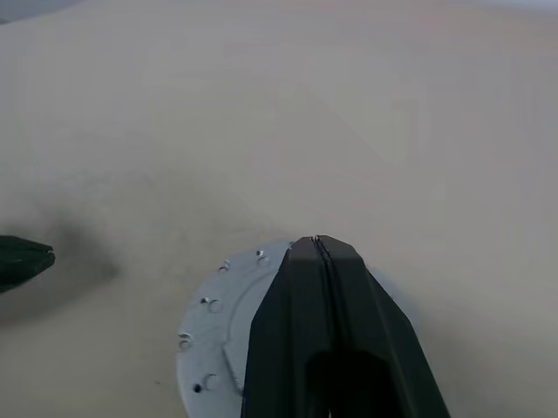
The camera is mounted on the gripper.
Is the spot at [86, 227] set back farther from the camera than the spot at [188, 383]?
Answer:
yep
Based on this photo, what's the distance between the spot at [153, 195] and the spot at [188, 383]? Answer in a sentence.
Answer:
A string stretched from the spot at [153, 195] to the spot at [188, 383] would measure 16.2 centimetres.
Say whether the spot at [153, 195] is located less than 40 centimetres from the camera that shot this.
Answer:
yep
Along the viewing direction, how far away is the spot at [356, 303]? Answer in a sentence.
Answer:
The depth at the spot at [356, 303] is 6.3 centimetres.
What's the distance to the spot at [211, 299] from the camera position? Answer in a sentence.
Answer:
Relative to the camera, the spot at [211, 299] sits at a depth of 11.2 centimetres.
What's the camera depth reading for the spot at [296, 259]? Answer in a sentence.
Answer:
The spot at [296, 259] has a depth from the camera of 7.5 centimetres.
